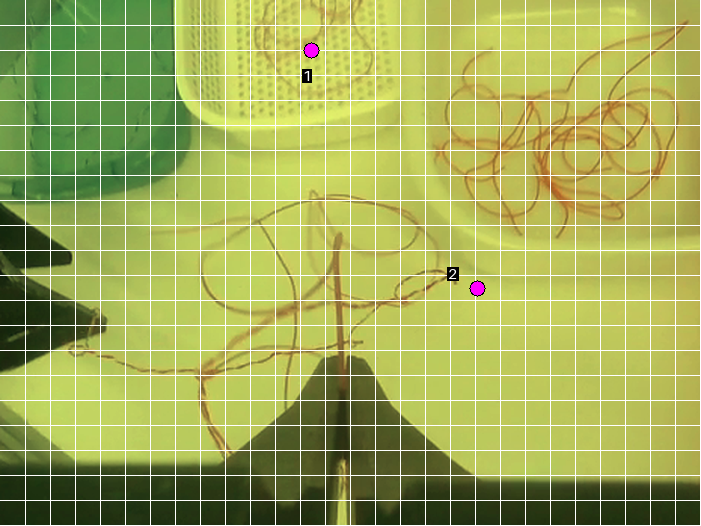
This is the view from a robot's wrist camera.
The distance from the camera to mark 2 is 54.7 cm.
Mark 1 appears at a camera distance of 65.8 cm.
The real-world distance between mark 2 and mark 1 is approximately 32.1 cm.
